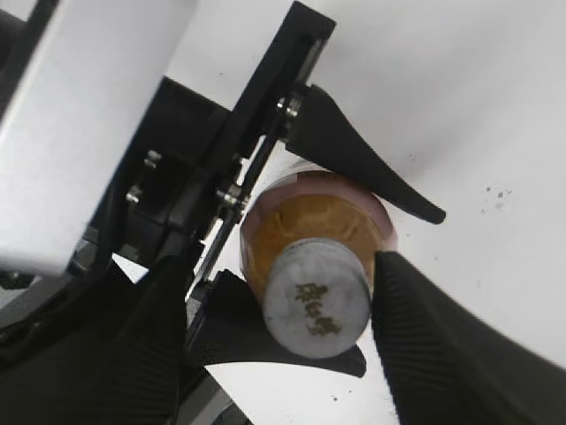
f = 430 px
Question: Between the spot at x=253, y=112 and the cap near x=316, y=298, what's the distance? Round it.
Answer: 3 inches

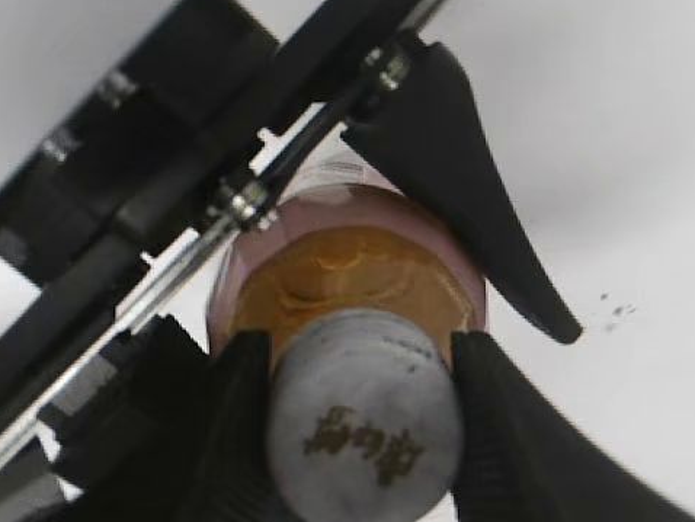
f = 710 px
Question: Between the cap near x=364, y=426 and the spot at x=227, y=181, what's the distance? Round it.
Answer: 2 inches

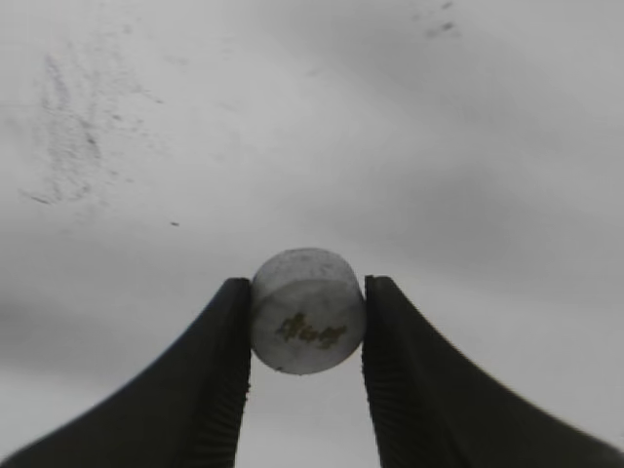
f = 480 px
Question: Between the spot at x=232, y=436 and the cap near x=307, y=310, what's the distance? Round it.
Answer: 1 inch

